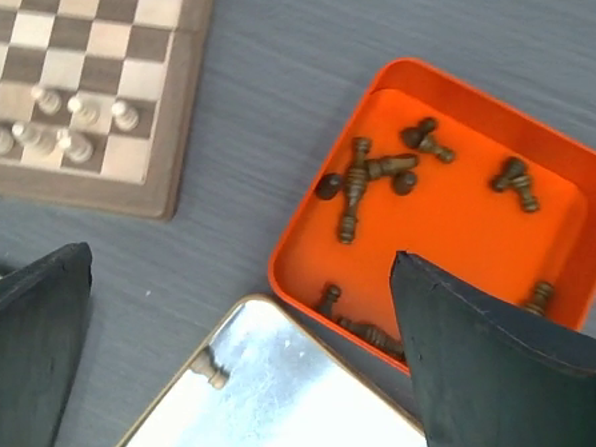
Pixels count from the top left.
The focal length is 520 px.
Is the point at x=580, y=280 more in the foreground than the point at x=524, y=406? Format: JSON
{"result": false}

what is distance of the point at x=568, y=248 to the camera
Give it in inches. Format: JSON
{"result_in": 15.7}

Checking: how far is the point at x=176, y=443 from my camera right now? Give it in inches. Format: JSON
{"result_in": 14.3}

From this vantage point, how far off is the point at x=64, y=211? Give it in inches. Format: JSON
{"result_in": 15.1}

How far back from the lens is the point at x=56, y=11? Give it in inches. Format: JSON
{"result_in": 14.9}

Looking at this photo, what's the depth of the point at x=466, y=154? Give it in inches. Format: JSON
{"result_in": 15.9}

